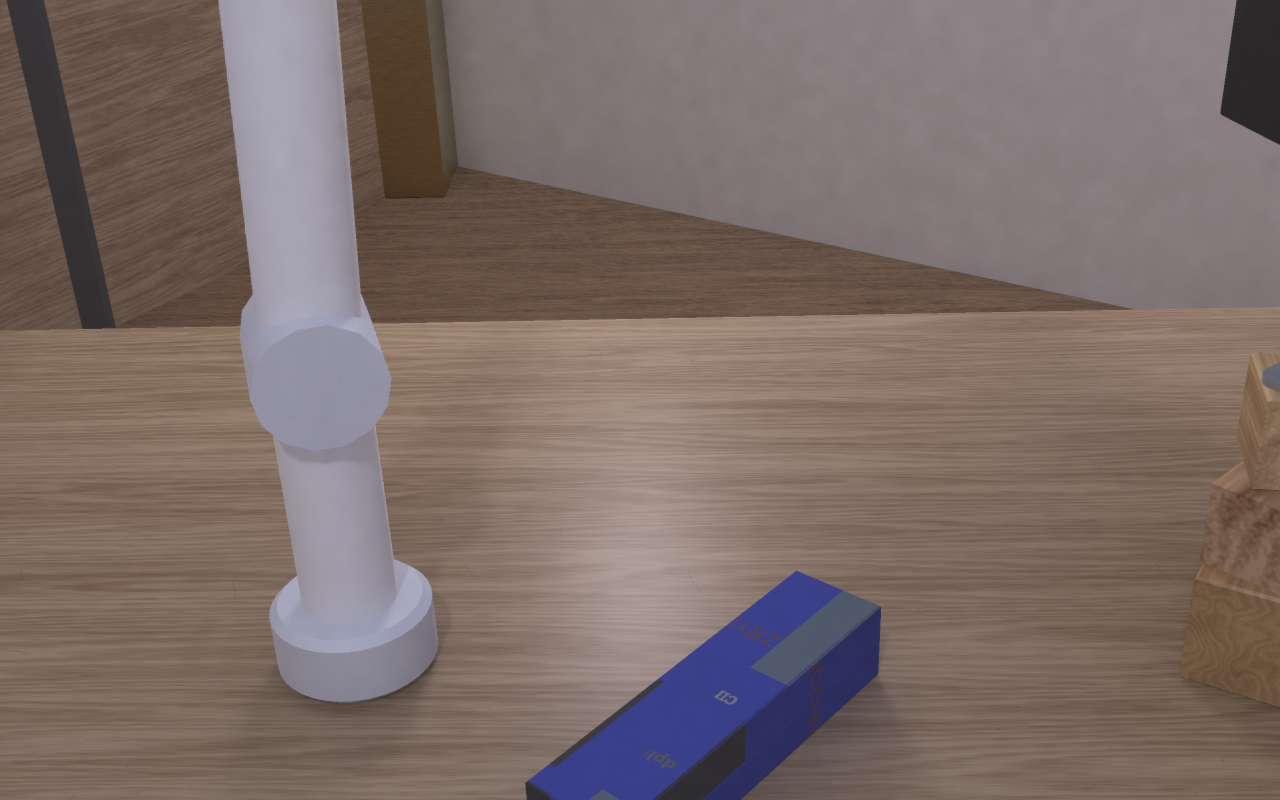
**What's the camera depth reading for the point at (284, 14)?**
565 millimeters

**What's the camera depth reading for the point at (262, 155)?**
590 millimeters

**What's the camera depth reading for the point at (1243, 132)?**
2889 millimeters

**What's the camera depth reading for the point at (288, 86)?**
577 millimeters

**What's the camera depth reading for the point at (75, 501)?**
859 millimeters

